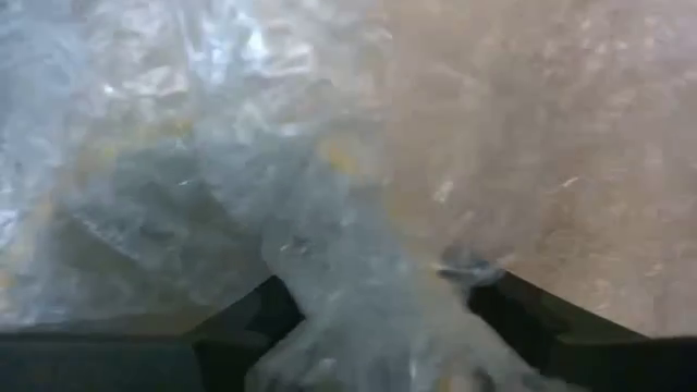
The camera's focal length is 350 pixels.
The spot at 478,318 has a depth from the camera of 8.2 cm.
The estimated depth of the spot at 622,359 from the camera is 4.5 cm.
Relative to the camera, the spot at 631,343 sits at a depth of 4.4 cm.
The distance between the camera and the spot at 485,316 comes out to 7.9 cm.
The z-distance from the camera to the spot at 258,304 is 6.6 cm.
The depth of the spot at 247,295 is 7.1 cm.
